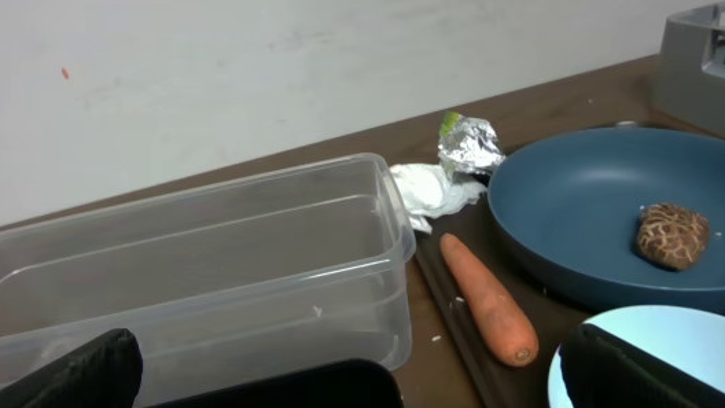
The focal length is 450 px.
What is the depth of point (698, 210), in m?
0.34
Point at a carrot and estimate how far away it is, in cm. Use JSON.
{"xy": [505, 327], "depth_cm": 25.9}
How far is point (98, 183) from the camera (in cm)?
58.9
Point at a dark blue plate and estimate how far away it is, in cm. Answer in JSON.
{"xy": [573, 186], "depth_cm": 39.0}
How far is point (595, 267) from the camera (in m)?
0.32
